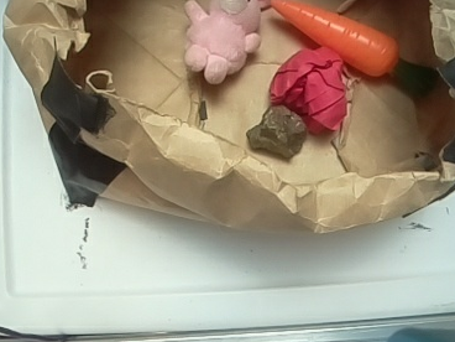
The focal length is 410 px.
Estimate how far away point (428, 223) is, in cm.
28.5
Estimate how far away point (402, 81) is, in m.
0.28
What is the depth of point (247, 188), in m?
0.18
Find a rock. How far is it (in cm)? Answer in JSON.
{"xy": [277, 133], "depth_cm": 27.8}
